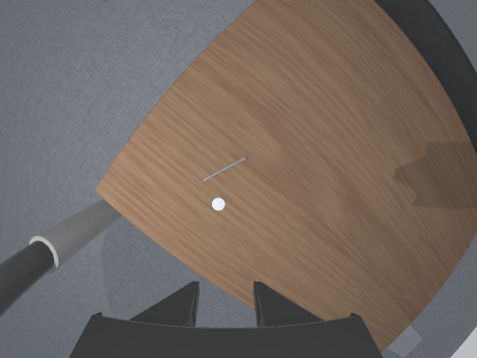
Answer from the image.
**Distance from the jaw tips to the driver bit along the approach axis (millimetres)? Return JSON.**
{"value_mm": 275}

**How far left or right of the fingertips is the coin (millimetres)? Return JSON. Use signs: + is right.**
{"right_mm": -14}

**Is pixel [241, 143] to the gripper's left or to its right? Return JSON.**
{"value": "right"}

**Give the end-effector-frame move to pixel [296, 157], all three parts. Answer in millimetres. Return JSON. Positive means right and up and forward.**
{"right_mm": 121, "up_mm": 25, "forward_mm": 286}

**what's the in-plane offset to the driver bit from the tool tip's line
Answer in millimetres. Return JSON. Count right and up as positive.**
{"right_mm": -3, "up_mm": 7}

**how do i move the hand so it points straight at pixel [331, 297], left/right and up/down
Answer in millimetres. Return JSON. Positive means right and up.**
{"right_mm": 231, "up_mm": -273}

